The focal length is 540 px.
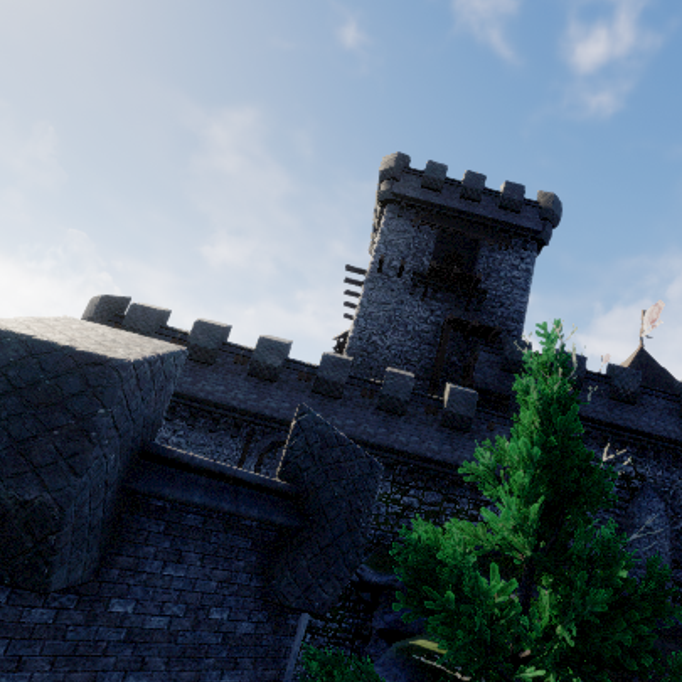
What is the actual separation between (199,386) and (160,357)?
799 inches

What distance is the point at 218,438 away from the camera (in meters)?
24.5

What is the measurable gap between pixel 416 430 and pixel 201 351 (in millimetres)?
10337

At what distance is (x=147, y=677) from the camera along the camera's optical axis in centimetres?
526

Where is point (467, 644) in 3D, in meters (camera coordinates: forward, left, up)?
(5.29, -1.28, -3.05)

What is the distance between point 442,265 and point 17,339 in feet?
99.7

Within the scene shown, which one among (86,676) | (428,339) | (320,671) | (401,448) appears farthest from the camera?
(428,339)

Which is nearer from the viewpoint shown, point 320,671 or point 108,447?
point 108,447

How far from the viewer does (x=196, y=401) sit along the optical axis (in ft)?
80.9

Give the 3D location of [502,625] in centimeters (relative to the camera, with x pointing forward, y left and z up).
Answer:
(519, -162, -283)

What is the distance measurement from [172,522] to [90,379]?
1.87m

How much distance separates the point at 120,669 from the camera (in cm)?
510

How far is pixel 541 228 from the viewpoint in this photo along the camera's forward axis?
1289 inches

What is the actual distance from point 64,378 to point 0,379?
47 centimetres

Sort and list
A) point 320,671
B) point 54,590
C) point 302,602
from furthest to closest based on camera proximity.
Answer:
point 302,602, point 320,671, point 54,590

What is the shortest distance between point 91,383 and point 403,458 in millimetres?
20571

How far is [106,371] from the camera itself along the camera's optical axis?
4457 millimetres

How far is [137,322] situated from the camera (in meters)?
25.2

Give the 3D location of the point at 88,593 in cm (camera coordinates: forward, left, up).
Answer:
(495, 220, -223)

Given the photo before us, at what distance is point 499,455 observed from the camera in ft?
23.2

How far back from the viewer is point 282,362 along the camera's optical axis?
2465cm

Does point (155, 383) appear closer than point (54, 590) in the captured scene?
No

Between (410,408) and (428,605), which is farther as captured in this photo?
(410,408)
